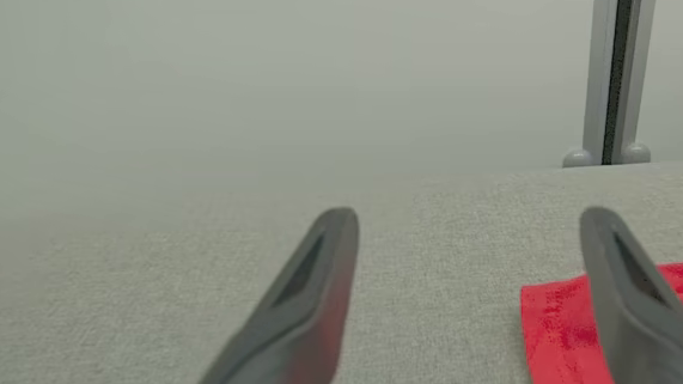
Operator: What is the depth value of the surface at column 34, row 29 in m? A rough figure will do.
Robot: 0.72 m
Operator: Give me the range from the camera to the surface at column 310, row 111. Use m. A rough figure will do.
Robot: 0.73 m
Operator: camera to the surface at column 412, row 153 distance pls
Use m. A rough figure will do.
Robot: 0.75 m
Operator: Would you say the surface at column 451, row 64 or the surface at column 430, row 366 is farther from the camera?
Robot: The surface at column 451, row 64
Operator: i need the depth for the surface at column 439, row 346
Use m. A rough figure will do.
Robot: 0.26 m
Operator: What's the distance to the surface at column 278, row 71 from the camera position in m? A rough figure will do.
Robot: 0.71 m
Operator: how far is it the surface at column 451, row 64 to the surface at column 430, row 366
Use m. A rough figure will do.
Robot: 0.50 m
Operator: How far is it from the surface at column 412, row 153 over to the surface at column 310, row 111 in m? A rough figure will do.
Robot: 0.13 m
